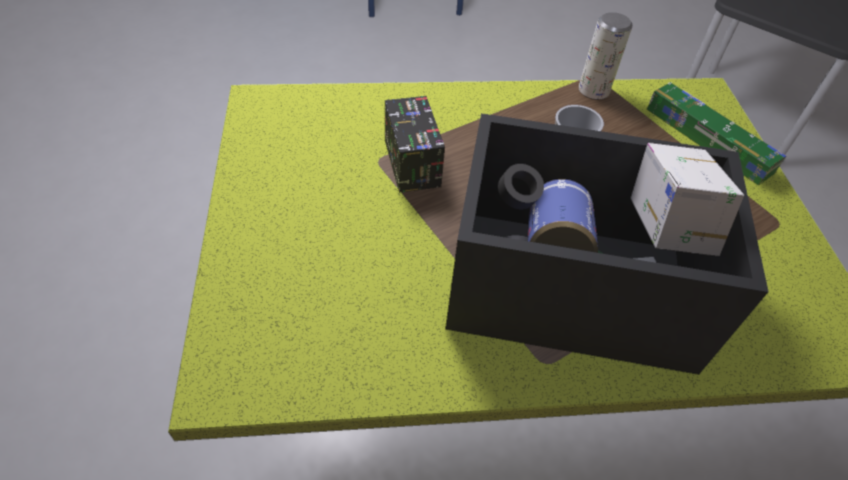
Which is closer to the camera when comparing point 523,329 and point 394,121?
point 523,329

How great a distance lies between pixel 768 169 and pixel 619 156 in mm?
317

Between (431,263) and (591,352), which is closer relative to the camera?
(591,352)

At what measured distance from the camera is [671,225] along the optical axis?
63.1cm

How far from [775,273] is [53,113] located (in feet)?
7.42

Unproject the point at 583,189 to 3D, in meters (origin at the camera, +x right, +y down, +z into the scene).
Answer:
(0.187, -0.059, 0.725)

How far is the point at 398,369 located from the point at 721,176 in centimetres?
40.7

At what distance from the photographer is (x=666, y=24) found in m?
2.71

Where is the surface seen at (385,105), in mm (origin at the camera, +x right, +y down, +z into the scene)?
(-55, -193, 884)

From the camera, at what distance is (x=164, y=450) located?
1.43 metres

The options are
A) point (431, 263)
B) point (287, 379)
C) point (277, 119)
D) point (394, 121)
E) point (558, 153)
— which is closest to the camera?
point (287, 379)

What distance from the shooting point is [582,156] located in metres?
0.74

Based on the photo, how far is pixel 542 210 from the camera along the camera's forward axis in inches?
26.91

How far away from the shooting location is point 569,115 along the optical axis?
2.967 feet

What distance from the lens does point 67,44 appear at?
2.41 metres

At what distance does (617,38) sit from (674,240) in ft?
1.42

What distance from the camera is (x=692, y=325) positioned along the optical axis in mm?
647

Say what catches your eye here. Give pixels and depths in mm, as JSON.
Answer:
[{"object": "can", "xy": [564, 217], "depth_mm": 651}]
